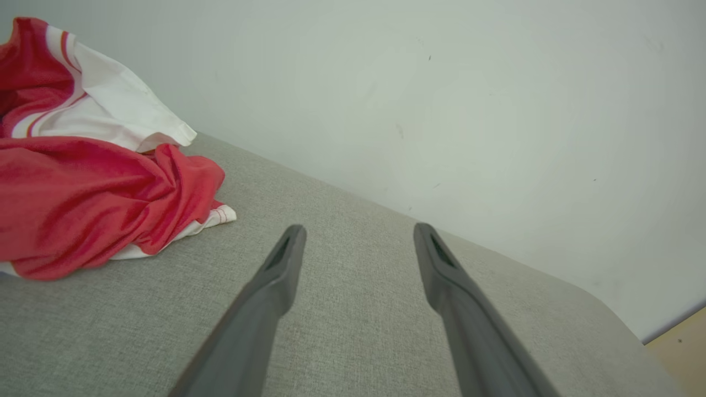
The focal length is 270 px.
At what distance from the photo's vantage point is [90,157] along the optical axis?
0.180 m

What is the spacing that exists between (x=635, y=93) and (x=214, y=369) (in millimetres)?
905

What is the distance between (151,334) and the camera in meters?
0.155

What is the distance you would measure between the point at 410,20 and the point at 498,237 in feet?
2.024

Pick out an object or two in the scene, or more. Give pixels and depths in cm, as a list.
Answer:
- garment (88, 181): 16.2 cm

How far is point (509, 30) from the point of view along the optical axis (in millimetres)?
538

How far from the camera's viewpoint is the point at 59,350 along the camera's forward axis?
5.20 inches

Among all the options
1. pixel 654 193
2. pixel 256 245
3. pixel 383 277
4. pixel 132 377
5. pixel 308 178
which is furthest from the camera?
pixel 654 193

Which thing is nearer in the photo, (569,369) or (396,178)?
(569,369)

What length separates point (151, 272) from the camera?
0.184 m

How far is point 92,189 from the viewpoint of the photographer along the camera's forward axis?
0.520 ft

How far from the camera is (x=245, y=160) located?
0.368 metres

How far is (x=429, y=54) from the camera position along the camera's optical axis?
55.9 cm

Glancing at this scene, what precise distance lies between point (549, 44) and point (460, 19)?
199 mm

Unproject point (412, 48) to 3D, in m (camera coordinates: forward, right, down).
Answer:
(0.553, 0.124, -0.290)

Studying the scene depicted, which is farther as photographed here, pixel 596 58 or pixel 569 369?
pixel 596 58

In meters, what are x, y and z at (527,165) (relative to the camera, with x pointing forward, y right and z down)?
(0.677, 0.438, -0.062)

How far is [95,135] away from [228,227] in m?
0.123
